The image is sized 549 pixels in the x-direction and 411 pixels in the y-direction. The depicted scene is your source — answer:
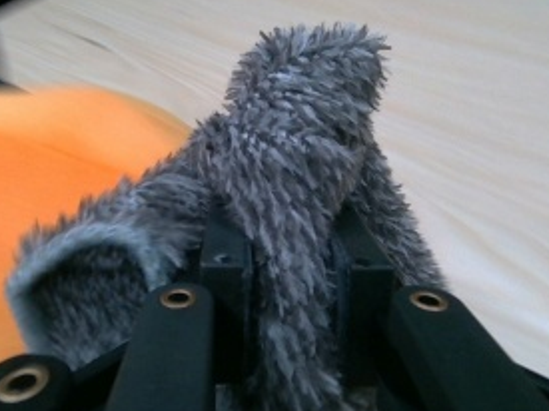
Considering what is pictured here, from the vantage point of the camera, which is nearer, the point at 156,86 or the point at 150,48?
the point at 156,86

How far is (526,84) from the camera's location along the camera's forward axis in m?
0.275

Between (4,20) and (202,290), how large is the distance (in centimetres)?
53.1

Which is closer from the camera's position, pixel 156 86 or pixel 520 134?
pixel 520 134

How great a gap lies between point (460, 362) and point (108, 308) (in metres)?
0.065

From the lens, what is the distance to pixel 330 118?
89 millimetres

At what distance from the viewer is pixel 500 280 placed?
19.3cm

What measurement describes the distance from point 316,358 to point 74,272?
0.175 ft

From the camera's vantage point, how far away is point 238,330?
0.243 ft

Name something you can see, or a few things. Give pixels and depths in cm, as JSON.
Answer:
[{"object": "cloth", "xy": [292, 198], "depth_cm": 8.3}]

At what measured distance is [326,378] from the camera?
0.250 feet

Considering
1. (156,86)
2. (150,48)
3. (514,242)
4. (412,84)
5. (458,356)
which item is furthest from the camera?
(150,48)

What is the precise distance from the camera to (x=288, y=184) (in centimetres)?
8.4

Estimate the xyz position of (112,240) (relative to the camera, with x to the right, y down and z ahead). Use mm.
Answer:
(-33, 7, 86)

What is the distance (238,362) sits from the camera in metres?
0.075

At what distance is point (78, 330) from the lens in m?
0.088

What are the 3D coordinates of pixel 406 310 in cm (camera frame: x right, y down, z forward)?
(2.0, 1.6, 6.9)

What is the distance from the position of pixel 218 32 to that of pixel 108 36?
0.110 metres
